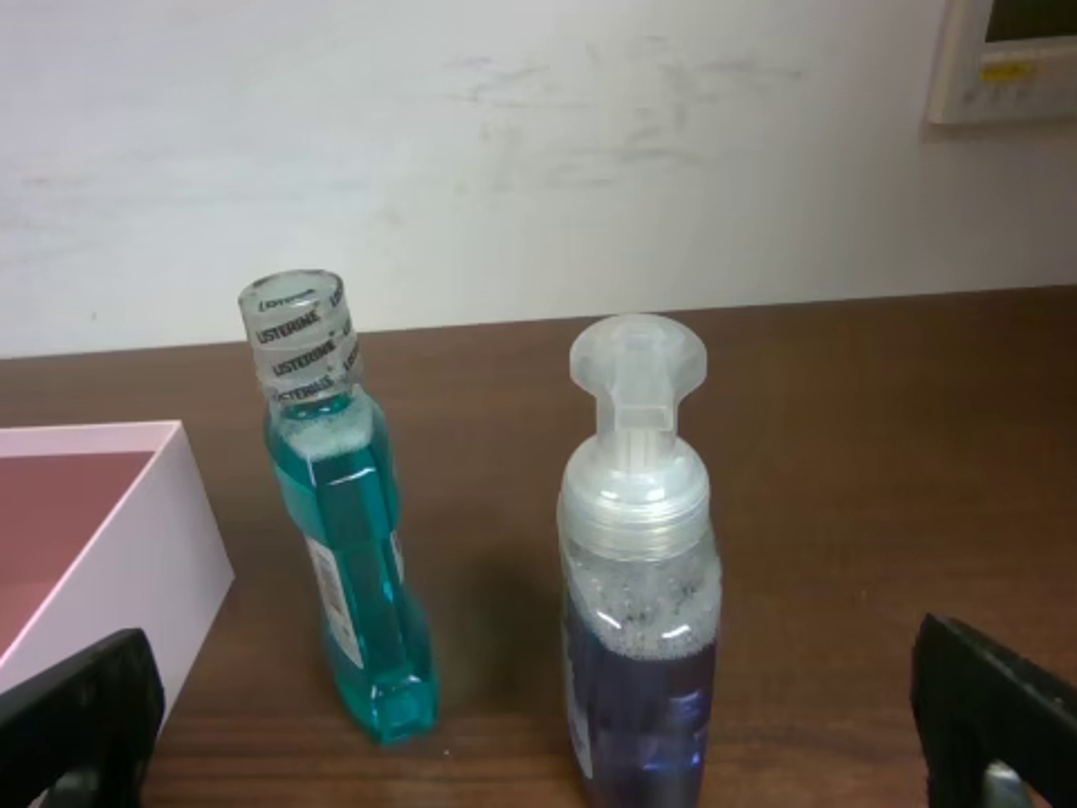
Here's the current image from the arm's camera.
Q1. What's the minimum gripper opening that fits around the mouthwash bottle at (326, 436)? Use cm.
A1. about 3.4 cm

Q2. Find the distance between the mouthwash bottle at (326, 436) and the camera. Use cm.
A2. about 21.8 cm

